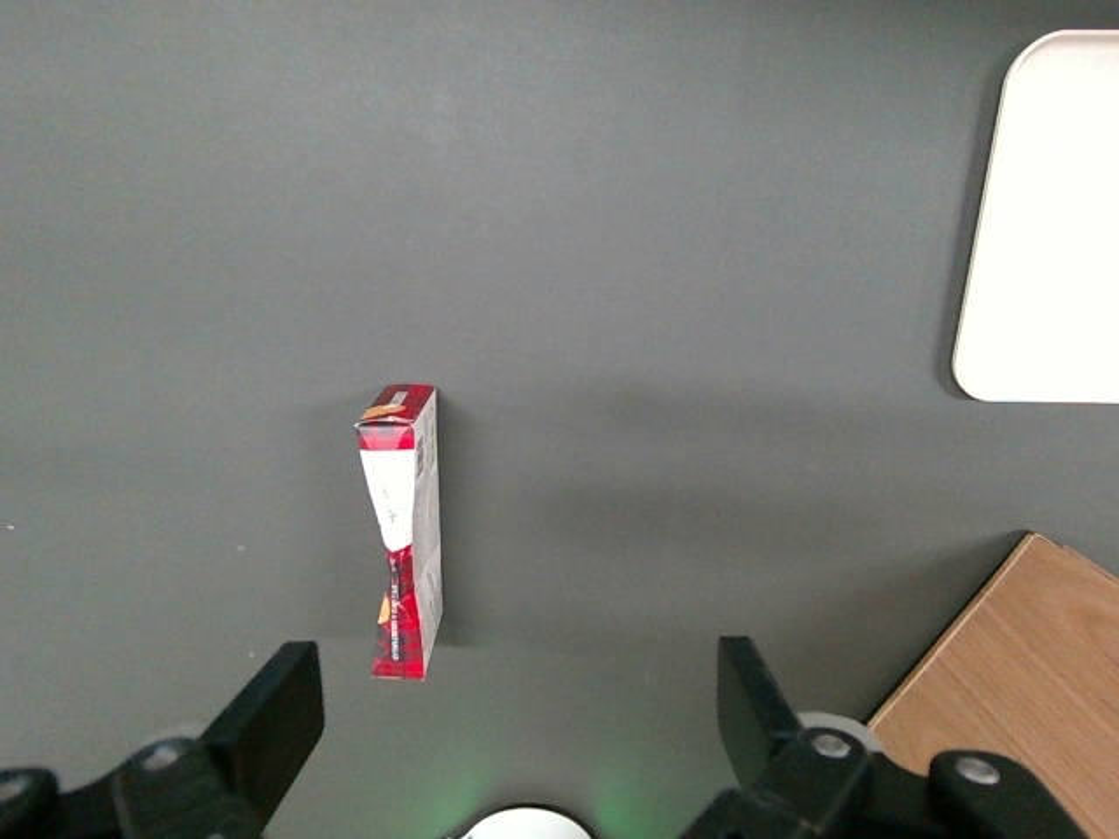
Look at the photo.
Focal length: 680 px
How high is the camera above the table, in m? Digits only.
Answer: 0.539
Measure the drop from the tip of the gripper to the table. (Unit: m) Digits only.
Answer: 0.399
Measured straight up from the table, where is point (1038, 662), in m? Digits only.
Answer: 0.097
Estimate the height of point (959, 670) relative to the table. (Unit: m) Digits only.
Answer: 0.049
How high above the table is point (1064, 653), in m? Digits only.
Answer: 0.108
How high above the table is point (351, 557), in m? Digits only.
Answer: 0.000
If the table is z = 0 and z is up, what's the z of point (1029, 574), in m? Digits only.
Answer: 0.037
